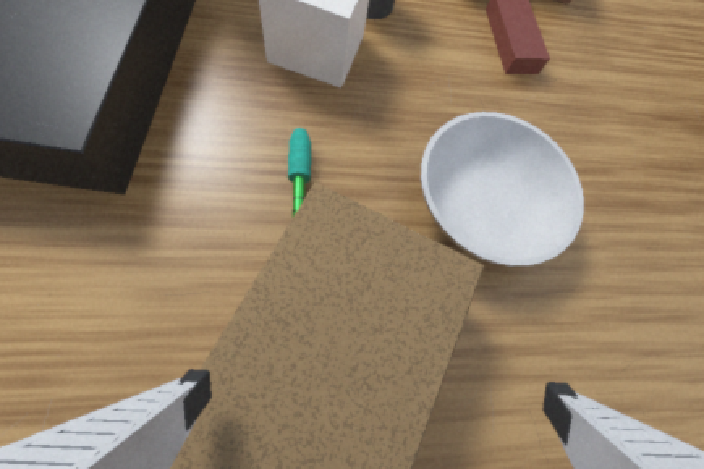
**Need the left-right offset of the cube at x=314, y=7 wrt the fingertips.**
Estimate: 3.4 cm to the left.

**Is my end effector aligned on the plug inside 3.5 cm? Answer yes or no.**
no

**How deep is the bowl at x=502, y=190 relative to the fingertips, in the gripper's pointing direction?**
Around 12.4 cm forward.

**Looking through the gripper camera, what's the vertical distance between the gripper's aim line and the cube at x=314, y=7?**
Offset is 14.8 cm up.

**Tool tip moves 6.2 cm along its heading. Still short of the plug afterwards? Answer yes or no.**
yes

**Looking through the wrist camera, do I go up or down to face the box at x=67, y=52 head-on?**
Up from the camera's view.

